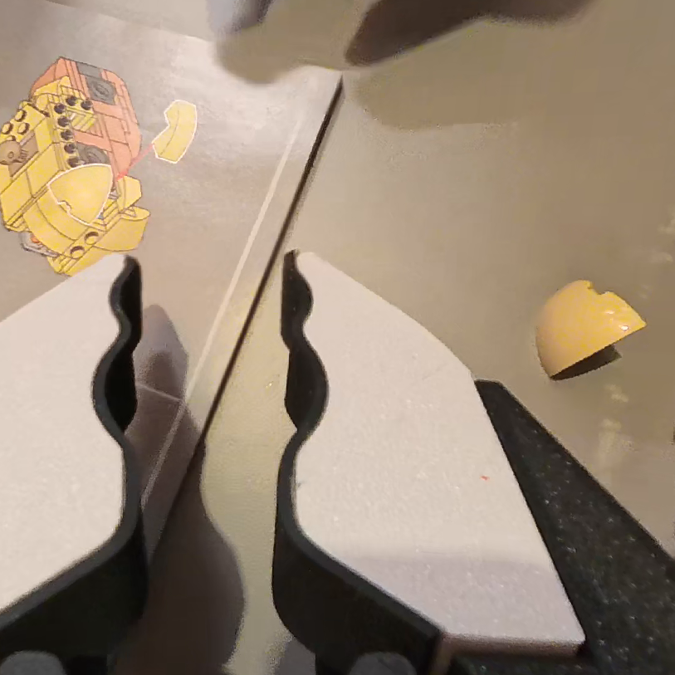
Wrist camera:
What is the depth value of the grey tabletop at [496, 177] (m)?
about 0.171m
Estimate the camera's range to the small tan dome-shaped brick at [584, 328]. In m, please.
about 0.150m
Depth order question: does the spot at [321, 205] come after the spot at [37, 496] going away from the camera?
yes
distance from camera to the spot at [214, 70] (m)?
about 0.174m
